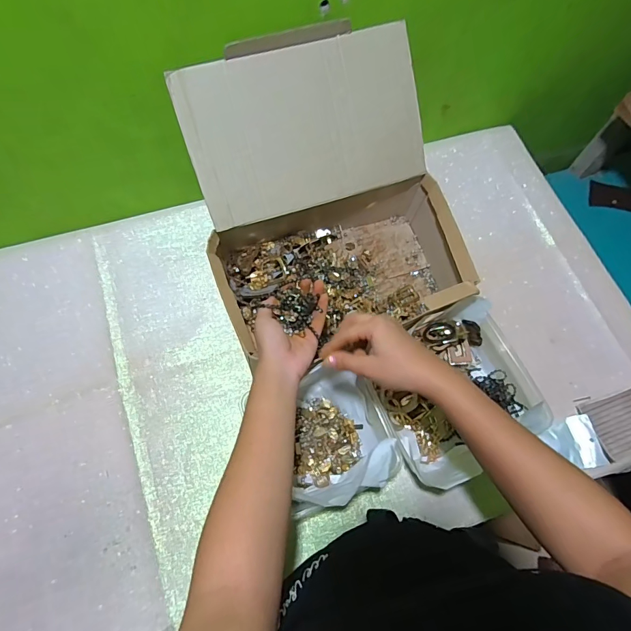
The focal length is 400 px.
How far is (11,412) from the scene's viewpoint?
55.4 centimetres

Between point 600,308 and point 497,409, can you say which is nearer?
point 497,409

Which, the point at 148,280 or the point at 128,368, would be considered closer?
the point at 128,368

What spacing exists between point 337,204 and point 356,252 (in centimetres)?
8.9

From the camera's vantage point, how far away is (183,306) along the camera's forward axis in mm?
617

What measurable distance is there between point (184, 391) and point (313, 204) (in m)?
0.320

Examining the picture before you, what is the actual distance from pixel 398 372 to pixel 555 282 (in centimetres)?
40.9

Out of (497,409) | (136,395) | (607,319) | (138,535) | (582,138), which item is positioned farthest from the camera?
(582,138)

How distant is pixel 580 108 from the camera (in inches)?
32.71

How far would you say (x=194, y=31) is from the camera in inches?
19.92

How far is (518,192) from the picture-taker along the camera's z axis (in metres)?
0.708

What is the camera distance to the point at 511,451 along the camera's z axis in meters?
0.343

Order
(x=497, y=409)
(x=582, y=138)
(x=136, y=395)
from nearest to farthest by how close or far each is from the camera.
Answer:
(x=497, y=409) < (x=136, y=395) < (x=582, y=138)

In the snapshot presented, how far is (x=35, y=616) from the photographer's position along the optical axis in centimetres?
45.5

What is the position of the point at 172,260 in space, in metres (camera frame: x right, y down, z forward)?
(-0.231, -0.087, 0.649)

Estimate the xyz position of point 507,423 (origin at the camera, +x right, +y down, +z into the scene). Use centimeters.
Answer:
(17.1, 9.7, 35.4)

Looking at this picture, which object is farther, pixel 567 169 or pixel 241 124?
pixel 567 169

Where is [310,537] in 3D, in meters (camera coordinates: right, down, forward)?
(-0.006, 0.281, 0.495)

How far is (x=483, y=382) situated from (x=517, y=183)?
380mm

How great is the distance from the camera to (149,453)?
0.528 meters

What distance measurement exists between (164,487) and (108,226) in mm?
434

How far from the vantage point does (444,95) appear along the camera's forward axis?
68.4cm

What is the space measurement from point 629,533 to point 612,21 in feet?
2.702
